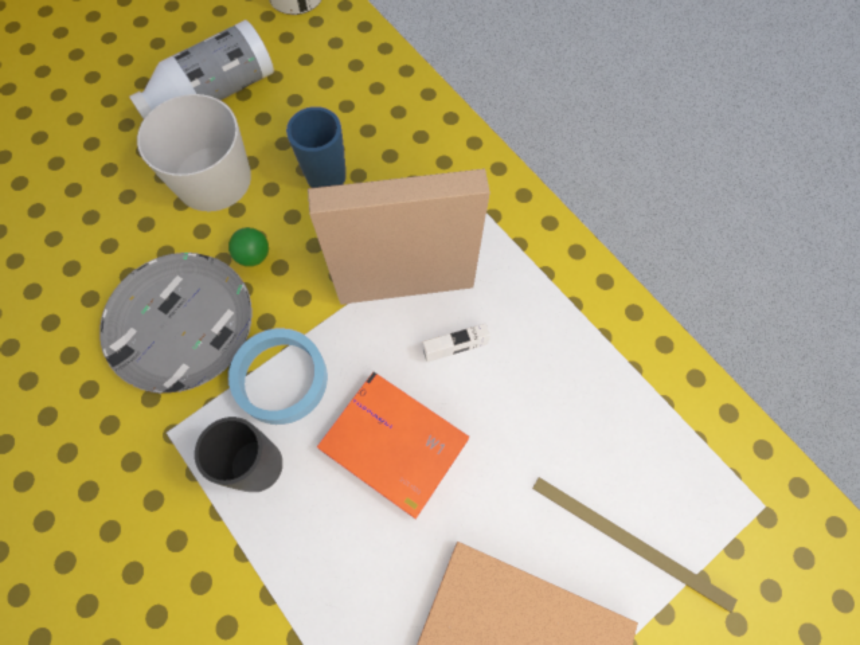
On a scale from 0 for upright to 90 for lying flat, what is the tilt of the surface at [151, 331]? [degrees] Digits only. 90
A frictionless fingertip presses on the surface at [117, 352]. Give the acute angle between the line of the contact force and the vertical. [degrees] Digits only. 30
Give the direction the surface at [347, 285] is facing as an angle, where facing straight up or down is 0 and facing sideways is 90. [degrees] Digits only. 90
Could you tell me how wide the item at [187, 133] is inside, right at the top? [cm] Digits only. 10.0
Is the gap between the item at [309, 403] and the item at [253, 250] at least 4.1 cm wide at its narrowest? Yes
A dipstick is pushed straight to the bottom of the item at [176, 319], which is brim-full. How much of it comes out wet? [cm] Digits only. 1.2
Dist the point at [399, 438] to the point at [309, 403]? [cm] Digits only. 9.5
